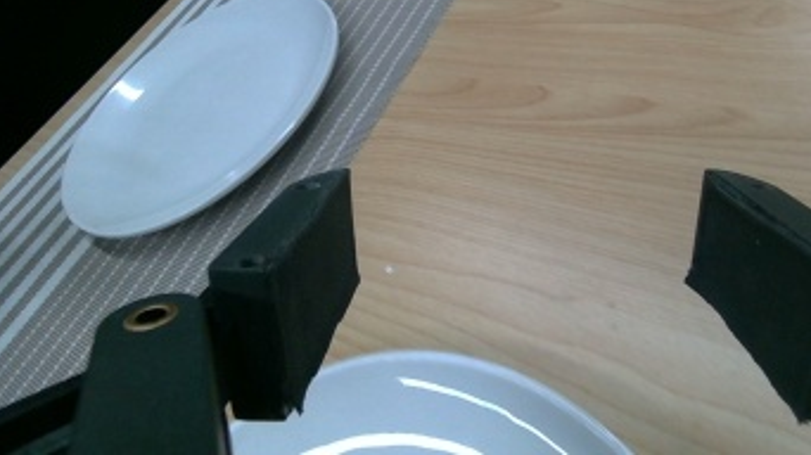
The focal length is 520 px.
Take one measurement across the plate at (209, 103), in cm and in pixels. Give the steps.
Physical size ≈ 19.9 cm
Edges: (71, 221), (327, 5)
Size in pixels = sqrt((327 - 71)^2 + (221 - 5)^2) = 335 px
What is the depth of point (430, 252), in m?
0.221
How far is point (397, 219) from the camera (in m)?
0.238
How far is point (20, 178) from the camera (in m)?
0.385
